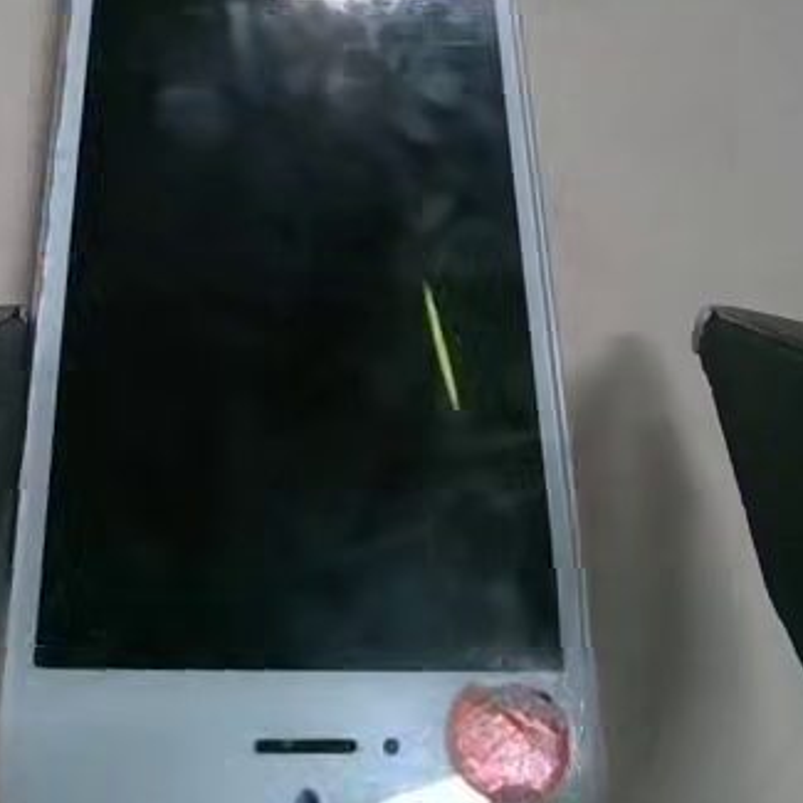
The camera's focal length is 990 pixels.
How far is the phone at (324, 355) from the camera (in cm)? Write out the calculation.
True size ≈ 5.5 cm
Edge pixels: (31, 352), (559, 359)
Apparent size = sqrt((559 - 31)^2 + (359 - 352)^2) = 528 px
Distance from the camera = focal length * true size / apparent size = 990 * 5.5 / 528 = 10.3 cm
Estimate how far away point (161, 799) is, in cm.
8.3
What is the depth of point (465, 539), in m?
0.095
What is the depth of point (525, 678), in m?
0.091
